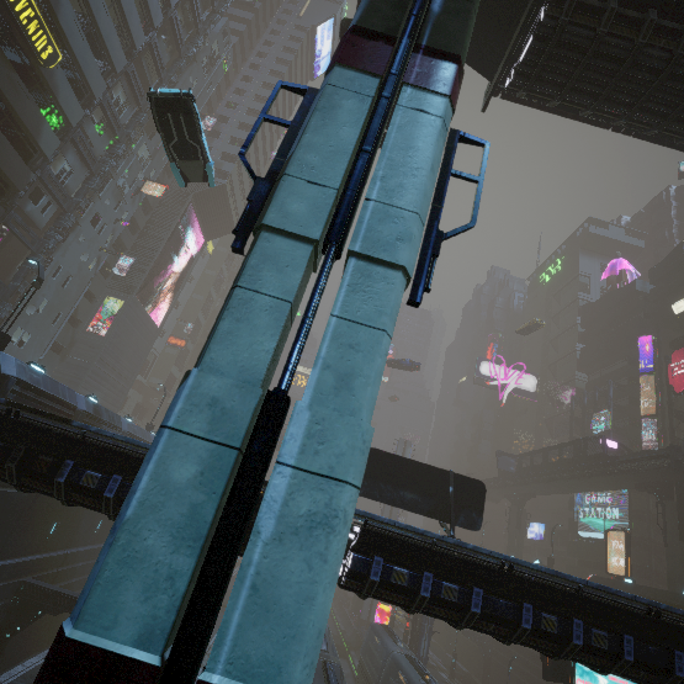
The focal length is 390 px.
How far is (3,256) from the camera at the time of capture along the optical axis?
105ft

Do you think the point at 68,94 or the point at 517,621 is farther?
the point at 68,94

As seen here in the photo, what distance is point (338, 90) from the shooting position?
6170mm

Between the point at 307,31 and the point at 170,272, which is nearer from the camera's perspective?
the point at 170,272

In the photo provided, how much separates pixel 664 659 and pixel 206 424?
13.5 metres

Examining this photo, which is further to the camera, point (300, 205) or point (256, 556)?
point (300, 205)

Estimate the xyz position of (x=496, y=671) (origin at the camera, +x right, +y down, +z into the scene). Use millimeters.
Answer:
(17530, 37502, 44785)

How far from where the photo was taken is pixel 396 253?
506 cm

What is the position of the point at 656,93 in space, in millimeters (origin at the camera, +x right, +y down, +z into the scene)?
(10988, -8718, 14028)

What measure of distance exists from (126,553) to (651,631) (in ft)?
43.3

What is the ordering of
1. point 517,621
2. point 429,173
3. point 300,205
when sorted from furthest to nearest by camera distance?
point 517,621 → point 429,173 → point 300,205

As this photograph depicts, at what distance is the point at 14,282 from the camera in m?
27.0

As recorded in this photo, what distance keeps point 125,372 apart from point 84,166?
22275mm

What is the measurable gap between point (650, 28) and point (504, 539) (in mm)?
86096

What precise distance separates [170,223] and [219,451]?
48.4 m

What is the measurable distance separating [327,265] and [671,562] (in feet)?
139

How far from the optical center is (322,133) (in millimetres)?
5760

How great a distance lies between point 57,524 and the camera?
69.8 feet

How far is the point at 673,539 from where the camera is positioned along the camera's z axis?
3237cm

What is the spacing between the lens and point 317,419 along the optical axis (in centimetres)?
411

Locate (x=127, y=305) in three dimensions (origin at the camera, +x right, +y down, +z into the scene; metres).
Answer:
(-22.60, -3.91, 41.28)

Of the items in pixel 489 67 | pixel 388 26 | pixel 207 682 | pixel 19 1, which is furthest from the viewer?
pixel 19 1

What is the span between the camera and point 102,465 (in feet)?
34.4
